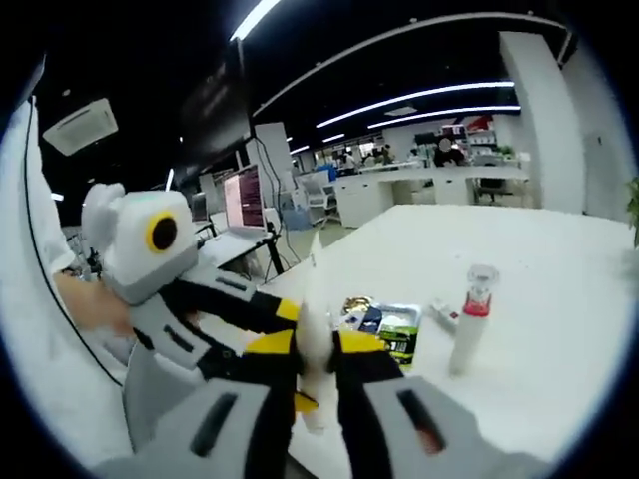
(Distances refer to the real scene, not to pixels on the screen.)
Euclidean distance the spot at pixel (328, 148) to the spot at pixel (367, 248) ... 17 ft.
sensor-to-spot at pixel (381, 204) distance ... 9 ft.
the spot at pixel (367, 248) camera depth ... 2 ft.
depth of the spot at pixel (474, 135) ... 13 ft.
farthest of the spot at pixel (221, 272) and the spot at pixel (328, 148) ... The spot at pixel (328, 148).
measured depth of the spot at pixel (306, 242) ... 10 ft.
Distance (the spot at pixel (345, 114), the spot at pixel (474, 135)) ... 12 ft.
